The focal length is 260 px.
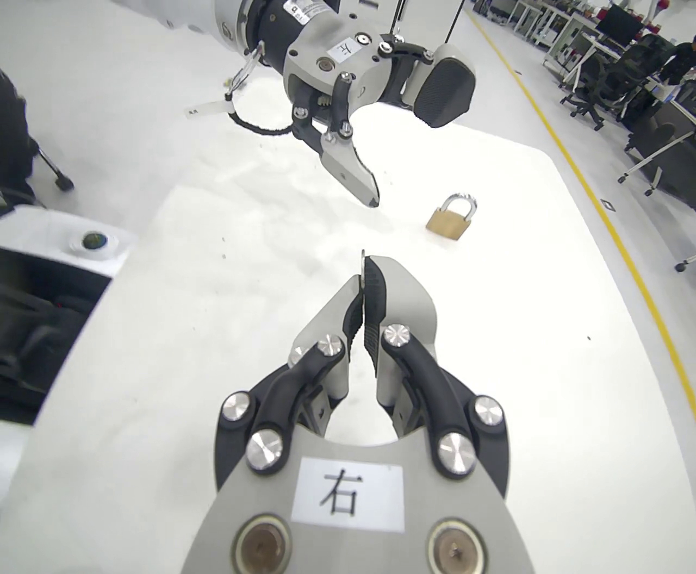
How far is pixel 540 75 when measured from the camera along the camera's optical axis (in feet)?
11.472

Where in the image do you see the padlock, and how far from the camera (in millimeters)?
(451,220), 306 millimeters

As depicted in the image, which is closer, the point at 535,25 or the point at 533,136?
the point at 533,136

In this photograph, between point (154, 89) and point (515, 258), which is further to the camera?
point (154, 89)

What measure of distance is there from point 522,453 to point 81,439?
331 mm

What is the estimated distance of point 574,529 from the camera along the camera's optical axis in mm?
177

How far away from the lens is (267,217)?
0.958 feet

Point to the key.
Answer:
[361,262]

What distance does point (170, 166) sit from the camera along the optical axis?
1.269 m

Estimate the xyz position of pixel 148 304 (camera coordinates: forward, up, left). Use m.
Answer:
(0.216, -0.029, 0.174)

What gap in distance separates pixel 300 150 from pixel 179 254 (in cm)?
22.0

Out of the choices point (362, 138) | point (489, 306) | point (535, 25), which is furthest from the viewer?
point (535, 25)

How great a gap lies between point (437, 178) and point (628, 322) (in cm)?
31.5

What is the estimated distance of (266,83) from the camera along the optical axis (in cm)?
45.9

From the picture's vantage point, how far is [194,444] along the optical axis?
16.8 cm

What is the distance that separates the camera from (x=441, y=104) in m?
0.209

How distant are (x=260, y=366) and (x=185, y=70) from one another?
2.453 metres

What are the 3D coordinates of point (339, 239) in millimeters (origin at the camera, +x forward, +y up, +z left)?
(291, 35, 12)

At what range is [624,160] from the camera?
2582mm
